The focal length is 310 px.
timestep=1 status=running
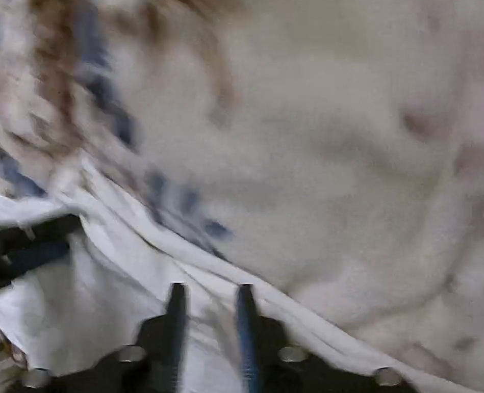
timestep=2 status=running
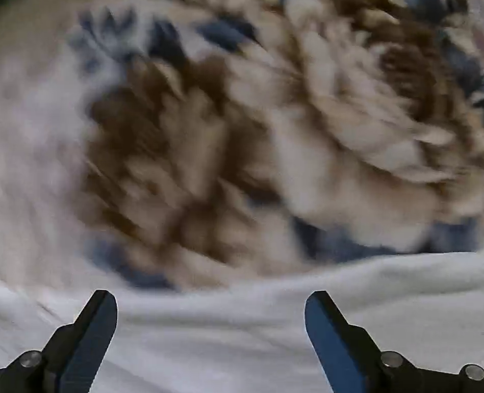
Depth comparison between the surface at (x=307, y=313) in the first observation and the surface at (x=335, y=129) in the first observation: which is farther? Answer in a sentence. The surface at (x=307, y=313) in the first observation lies farther out.
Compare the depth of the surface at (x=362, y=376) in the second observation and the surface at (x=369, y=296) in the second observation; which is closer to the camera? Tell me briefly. Should be the surface at (x=362, y=376) in the second observation.
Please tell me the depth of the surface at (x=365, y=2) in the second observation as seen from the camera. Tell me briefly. Looks like 22.2 cm.
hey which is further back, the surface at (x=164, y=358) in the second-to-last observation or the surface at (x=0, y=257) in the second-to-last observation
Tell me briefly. Looks like the surface at (x=0, y=257) in the second-to-last observation.
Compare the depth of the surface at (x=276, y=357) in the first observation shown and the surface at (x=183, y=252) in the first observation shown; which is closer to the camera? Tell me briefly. the surface at (x=276, y=357) in the first observation shown
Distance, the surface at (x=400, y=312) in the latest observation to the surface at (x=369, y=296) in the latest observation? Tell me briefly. Somewhere around 3.4 cm.
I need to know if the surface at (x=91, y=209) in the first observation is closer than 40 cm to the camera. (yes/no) yes
